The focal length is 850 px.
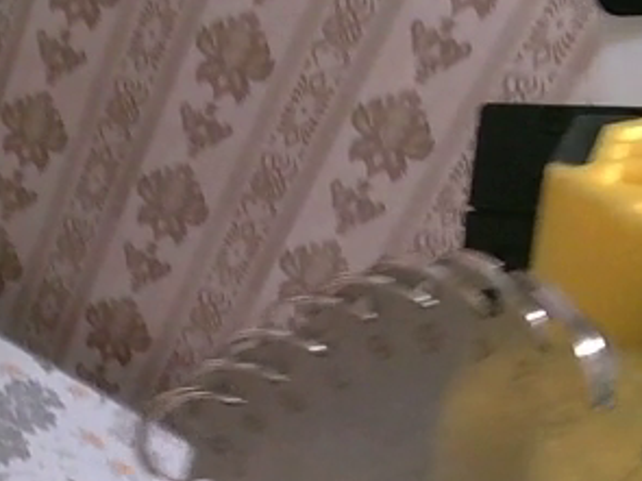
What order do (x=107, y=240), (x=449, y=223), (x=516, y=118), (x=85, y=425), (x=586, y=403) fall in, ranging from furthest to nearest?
1. (x=107, y=240)
2. (x=449, y=223)
3. (x=85, y=425)
4. (x=516, y=118)
5. (x=586, y=403)

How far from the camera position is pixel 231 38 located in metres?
0.692

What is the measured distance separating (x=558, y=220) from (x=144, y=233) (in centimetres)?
63.5

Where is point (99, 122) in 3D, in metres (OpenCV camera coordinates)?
(-0.193, -0.102, 0.728)

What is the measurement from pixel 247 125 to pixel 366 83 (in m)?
0.102

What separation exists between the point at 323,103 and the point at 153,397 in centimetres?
31.3

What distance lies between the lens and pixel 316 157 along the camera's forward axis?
0.703 m

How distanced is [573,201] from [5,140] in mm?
694

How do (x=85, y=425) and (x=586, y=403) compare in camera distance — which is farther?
(x=85, y=425)

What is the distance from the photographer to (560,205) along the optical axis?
0.461ft

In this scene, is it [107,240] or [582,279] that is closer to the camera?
[582,279]

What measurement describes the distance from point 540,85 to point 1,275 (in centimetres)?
50.0

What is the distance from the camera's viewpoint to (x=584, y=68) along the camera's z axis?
2.153 ft

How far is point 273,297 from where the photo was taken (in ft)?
2.420

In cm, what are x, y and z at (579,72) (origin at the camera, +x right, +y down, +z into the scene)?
(18.5, -12.0, 65.8)

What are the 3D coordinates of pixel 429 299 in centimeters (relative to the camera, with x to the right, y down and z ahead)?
(1.5, 0.8, 12.1)

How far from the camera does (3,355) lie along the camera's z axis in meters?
0.685

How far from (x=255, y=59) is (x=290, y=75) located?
3.1cm

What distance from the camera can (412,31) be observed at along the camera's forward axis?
669 millimetres

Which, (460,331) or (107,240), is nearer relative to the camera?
(460,331)

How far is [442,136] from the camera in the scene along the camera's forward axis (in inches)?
26.90

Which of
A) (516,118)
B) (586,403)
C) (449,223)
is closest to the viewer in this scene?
(586,403)

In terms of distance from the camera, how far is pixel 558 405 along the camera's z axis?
119 mm
